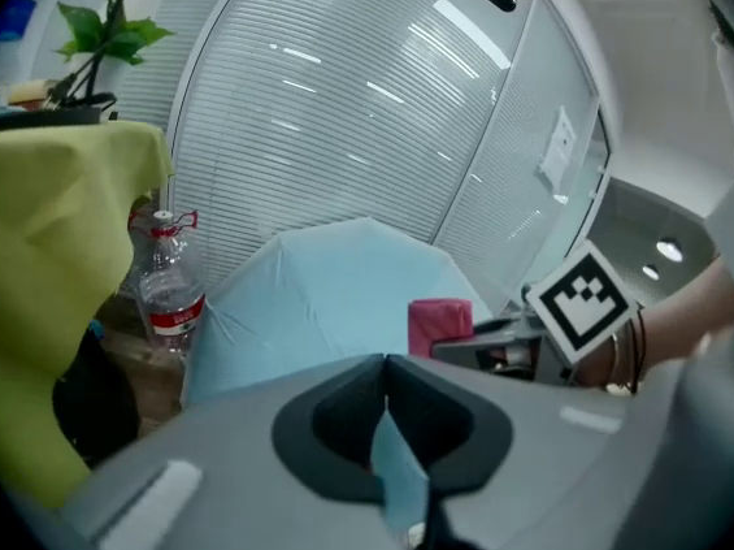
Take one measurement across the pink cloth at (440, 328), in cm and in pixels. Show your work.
Real size ≈ 7.4 cm
Edge pixels: (408, 328), (473, 328)
Apparent size = 473 - 408 = 65 px
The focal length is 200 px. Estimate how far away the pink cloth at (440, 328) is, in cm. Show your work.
Depth = focal length * real size / apparent size = 200 * 7.4 / 65 = 22.8 cm
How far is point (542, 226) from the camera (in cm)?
129.8
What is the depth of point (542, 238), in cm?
137.8
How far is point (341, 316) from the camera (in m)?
0.376
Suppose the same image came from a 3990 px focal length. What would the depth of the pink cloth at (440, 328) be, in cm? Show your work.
Depth = focal length * real size / apparent size = 3990 * 7.4 / 65 = 454.2 cm
